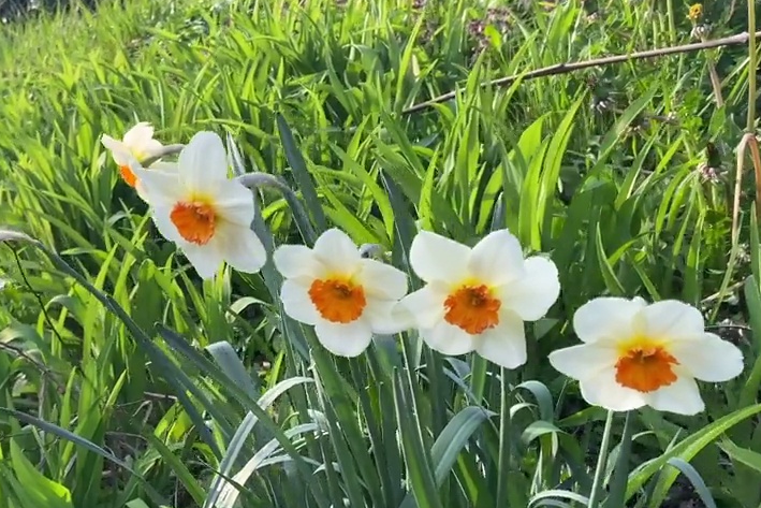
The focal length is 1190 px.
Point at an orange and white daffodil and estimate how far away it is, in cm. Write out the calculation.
Pixel: (645, 356)
Opposite edges: (553, 351), (742, 364)
Size in the image = sqrt((742 - 553)**2 + (364 - 351)**2) = 189 px
True size ~ 6.8 cm
Depth = focal length * true size / size in the image = 1190 * 6.8 / 189 = 42.8 cm
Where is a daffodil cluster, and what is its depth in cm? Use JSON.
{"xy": [379, 288], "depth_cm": 44.7}
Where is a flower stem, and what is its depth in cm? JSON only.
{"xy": [502, 465], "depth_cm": 48.9}
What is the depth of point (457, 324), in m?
0.438
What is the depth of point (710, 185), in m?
0.700
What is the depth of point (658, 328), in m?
0.426
